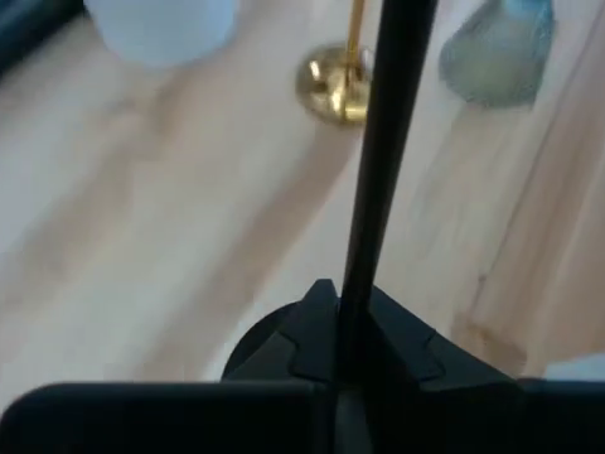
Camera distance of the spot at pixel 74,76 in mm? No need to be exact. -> about 285 millimeters
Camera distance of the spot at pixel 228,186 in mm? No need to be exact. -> about 249 millimeters
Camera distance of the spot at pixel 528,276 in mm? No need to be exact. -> about 226 millimeters
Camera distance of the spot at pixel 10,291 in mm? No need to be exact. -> about 219 millimeters
